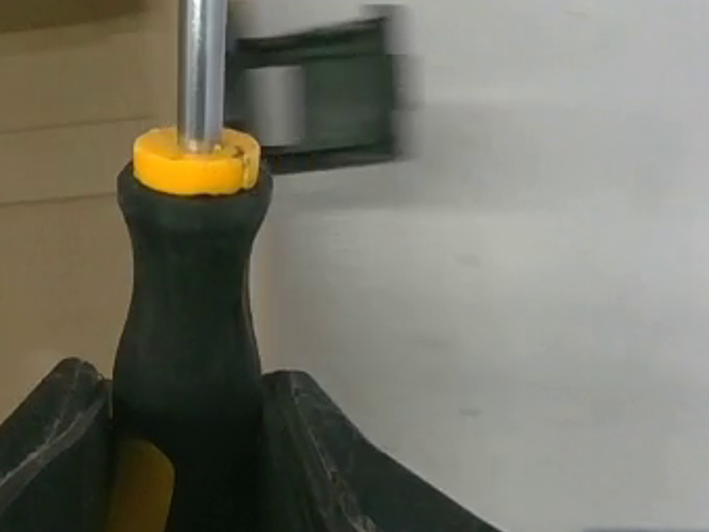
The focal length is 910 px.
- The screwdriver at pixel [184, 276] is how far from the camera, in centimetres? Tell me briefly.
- Looks like 11.5cm.
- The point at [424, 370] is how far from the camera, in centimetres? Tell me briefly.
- Looks like 45.2cm.
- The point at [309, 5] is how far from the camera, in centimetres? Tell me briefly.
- Looks like 45.1cm.
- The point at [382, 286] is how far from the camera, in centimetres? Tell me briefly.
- Looks like 45.2cm.
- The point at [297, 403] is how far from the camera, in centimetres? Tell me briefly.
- Looks like 11.1cm.
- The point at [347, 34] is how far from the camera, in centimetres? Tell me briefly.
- Looks like 31.6cm.
